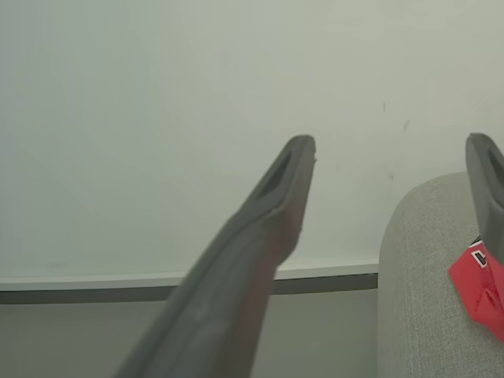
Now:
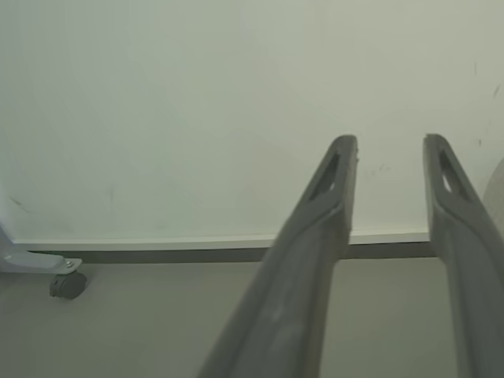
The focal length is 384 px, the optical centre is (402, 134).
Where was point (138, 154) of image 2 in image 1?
[21, 187]
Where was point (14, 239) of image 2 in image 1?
out of view
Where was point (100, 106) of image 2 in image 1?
out of view
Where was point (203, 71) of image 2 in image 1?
[90, 100]
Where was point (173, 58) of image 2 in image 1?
[57, 85]
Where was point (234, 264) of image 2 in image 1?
[135, 303]
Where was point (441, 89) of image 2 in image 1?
[348, 123]
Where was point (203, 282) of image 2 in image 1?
[98, 325]
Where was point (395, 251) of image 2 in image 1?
[308, 286]
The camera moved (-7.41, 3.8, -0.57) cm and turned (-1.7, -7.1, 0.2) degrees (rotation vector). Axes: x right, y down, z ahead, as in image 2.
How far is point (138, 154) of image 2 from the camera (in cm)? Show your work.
Match in image 1: (21, 187)
Lens distortion: too large to triangulate
Depth by eye ≈ 76.4 cm
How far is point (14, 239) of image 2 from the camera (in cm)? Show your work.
Match in image 1: out of view, so can't triangulate
Depth by eye ≈ 90.1 cm
